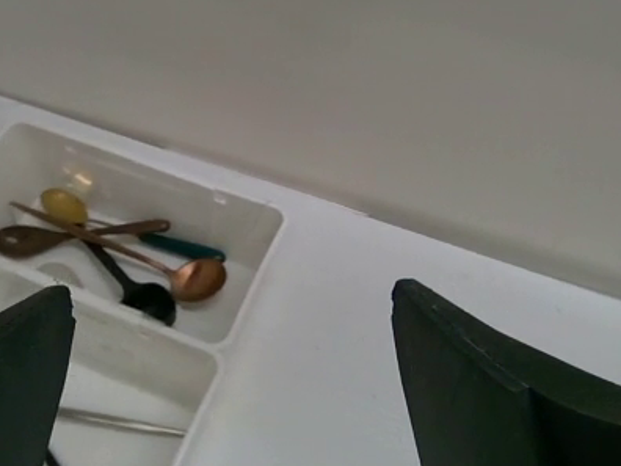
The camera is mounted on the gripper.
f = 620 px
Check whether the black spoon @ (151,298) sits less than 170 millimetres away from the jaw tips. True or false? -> false
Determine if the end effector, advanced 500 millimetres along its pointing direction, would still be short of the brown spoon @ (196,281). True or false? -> false
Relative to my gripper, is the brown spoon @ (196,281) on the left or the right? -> left
